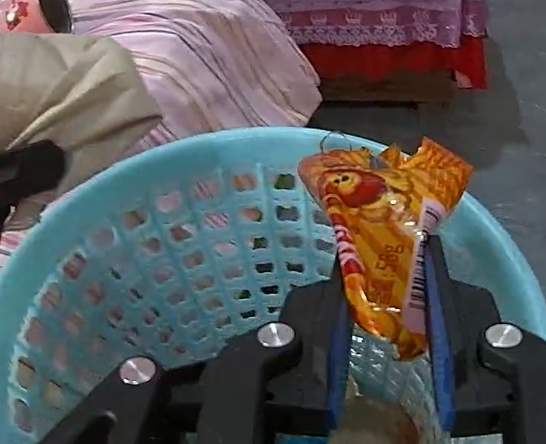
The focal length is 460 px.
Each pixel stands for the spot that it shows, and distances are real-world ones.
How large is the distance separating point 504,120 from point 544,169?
19.5cm

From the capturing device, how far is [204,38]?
1.365 ft

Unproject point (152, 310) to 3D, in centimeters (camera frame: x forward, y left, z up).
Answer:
(28.9, 8.0, -5.9)

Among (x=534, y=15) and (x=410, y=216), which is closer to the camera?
(x=410, y=216)

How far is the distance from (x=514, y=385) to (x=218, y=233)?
9.17 inches

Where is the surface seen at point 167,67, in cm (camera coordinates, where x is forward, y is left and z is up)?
(36.3, 9.3, 12.3)

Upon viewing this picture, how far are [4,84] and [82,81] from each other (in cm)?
3.6

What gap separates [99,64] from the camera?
163 millimetres

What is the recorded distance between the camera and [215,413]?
6.5 centimetres

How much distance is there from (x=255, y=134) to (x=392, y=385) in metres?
0.213

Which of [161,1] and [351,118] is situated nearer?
[161,1]

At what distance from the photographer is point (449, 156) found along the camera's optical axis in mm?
138

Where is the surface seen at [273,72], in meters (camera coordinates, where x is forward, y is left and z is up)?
(0.505, 0.002, 0.169)

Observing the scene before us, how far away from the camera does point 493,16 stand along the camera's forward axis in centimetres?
137.6

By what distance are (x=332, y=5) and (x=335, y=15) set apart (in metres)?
0.021

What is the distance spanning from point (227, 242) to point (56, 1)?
332 millimetres

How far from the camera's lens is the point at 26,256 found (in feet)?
0.678

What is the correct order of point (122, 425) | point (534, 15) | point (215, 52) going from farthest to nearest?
point (534, 15), point (215, 52), point (122, 425)

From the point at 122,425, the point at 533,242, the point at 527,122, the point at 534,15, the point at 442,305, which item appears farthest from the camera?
the point at 534,15

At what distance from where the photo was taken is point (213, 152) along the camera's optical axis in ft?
0.825

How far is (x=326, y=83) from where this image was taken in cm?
100.0

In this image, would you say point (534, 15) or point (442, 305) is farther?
point (534, 15)

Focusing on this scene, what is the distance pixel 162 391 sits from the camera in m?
0.073
